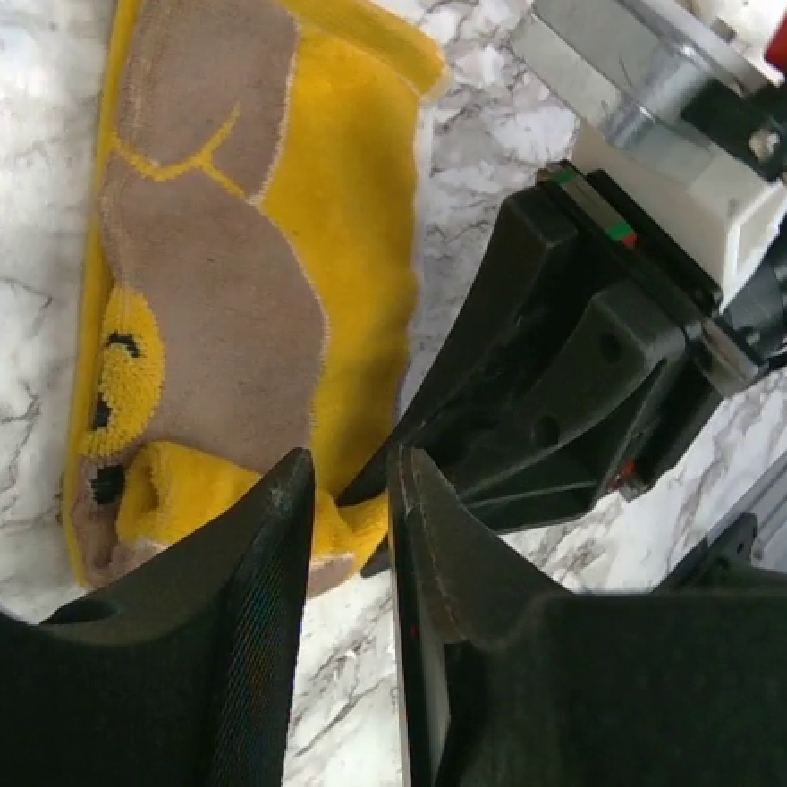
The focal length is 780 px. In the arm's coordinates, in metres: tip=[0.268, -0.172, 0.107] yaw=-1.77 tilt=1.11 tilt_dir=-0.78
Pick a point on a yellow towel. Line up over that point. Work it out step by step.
Yellow towel: at (251, 290)
Spot straight below the gripper: (134, 433)
Gap right in the picture ≈ 0.039 m
Gap up in the picture ≈ 0.039 m
Picture right, in the arm's axes = (cos(yaw), sin(yaw)) = (cos(-1.77), sin(-1.77)) = (-0.198, -0.980)
Picture up, in the arm's axes = (-sin(yaw), cos(yaw)) = (0.980, -0.198)
Move = gap right × picture right + gap up × picture up = 0.039 × (-0.198, -0.980) + 0.039 × (0.980, -0.198) = (0.030, -0.046) m
New position = tip + move = (0.268, -0.172) + (0.030, -0.046) = (0.298, -0.218) m
Distance to move = √(0.030² + (-0.046)²) = 0.055 m
Already lined up (within 0.02 m)? 0.055 ≥ 0.02, so no
